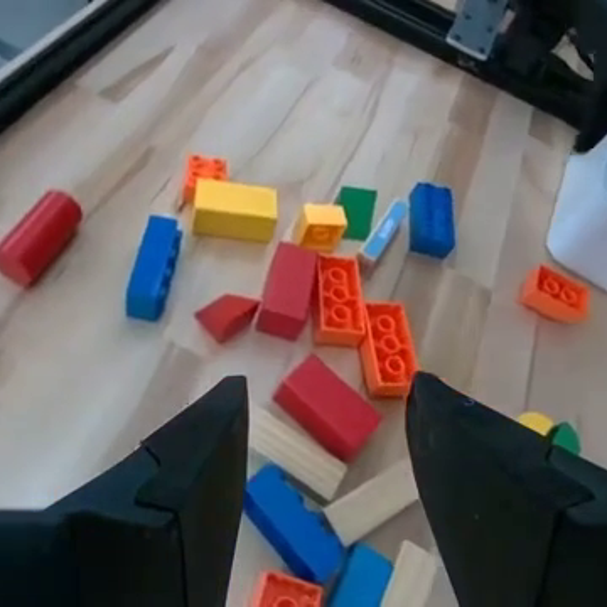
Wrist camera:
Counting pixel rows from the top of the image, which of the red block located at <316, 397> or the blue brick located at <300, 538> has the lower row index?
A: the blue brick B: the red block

B

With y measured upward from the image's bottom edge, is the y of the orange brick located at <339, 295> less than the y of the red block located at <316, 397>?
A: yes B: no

B

